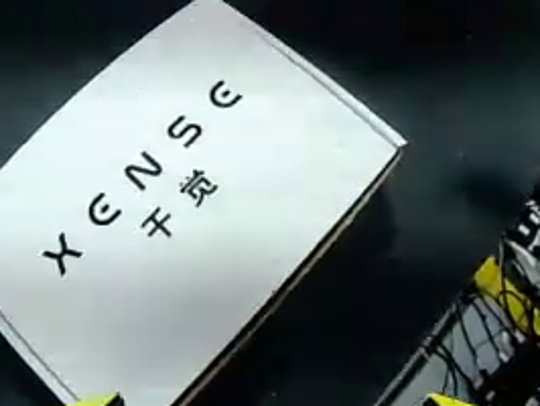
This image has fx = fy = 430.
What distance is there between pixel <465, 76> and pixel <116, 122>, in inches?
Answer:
9.1 in
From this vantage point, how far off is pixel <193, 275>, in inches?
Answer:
7.1 in
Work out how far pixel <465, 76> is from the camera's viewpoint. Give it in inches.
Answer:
10.8 in
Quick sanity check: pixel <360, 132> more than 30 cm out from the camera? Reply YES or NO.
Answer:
NO
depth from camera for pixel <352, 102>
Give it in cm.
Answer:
21.2 cm
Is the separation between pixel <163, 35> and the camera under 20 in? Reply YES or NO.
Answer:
YES
